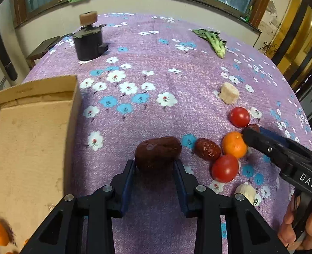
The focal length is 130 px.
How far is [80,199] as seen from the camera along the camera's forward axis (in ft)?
0.219

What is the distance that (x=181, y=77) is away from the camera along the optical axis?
0.656 ft

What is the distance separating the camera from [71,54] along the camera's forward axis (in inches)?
7.98

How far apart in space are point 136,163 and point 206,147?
71mm

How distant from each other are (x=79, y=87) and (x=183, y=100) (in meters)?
0.134

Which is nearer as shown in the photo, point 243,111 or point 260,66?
point 243,111

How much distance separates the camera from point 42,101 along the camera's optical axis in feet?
0.443

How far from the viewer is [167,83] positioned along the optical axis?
18.8 centimetres

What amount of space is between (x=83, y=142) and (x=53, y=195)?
69 mm

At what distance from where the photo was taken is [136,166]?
0.407 ft

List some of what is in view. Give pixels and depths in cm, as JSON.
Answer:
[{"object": "large dark-red oval date", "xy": [158, 153], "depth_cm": 11.0}, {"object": "purple flowered desk", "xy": [161, 74], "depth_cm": 19.7}]

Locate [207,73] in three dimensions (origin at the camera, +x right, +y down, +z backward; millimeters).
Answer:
(95, -99, -220)

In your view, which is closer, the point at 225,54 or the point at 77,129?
the point at 77,129

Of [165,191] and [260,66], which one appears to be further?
[260,66]

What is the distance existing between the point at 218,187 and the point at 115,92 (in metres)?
0.172

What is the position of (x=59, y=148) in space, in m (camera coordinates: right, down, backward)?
(-0.106, 0.023, -0.117)

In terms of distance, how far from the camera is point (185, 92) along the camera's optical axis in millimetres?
184

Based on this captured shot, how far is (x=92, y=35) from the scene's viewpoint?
16.7 cm
